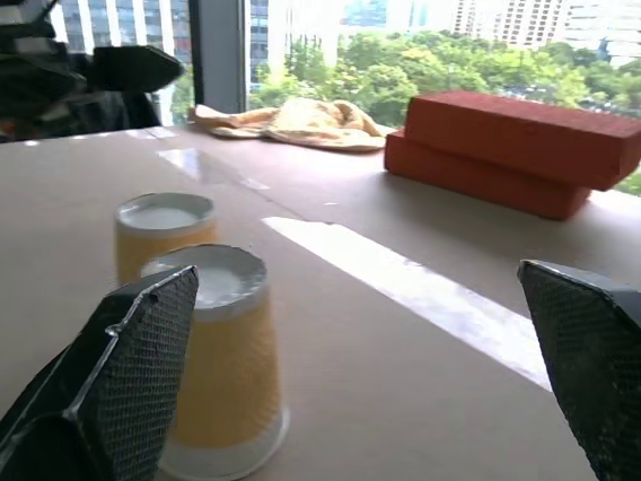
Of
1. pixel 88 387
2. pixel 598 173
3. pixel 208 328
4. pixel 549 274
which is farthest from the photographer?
pixel 598 173

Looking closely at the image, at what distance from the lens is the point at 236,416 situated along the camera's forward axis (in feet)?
0.615

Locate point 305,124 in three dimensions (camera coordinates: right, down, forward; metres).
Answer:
(-0.025, -0.185, 0.709)

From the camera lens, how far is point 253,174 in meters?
0.548

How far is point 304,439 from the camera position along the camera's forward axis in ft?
0.702

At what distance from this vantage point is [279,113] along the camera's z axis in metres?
0.730

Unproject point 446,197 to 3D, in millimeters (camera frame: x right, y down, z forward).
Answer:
(139, -48, 497)

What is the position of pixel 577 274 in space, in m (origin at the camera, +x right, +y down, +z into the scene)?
(0.049, 0.007, 0.085)

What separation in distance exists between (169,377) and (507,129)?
46.3 cm

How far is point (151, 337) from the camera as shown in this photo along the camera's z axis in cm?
7.7

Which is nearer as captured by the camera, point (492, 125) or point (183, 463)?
point (183, 463)

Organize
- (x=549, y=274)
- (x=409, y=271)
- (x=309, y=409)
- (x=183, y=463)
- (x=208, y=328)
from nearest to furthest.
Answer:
(x=549, y=274)
(x=208, y=328)
(x=183, y=463)
(x=309, y=409)
(x=409, y=271)

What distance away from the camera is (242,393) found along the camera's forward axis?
0.606 feet

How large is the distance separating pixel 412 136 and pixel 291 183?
0.163m

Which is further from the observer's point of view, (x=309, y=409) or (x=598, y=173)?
(x=598, y=173)

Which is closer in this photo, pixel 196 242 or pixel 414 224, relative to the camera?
pixel 196 242

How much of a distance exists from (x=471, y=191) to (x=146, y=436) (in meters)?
0.497

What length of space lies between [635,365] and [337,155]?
0.589 metres

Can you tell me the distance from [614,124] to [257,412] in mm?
449

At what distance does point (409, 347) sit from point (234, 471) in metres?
0.126

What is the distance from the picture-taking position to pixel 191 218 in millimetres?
231

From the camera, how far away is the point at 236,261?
19.0cm

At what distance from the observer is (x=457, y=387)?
24.6 centimetres
